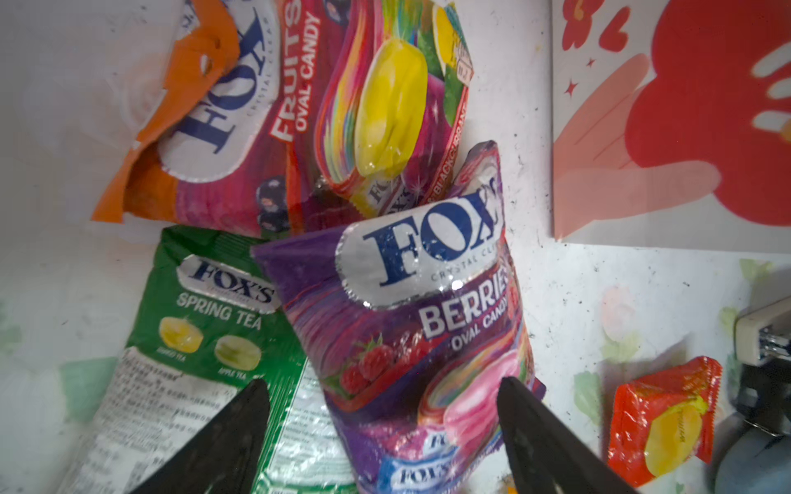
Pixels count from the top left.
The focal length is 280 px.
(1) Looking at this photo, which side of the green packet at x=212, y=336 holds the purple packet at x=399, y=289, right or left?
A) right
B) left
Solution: A
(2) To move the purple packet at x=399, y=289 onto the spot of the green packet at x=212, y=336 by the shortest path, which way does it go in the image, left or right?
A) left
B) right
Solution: A
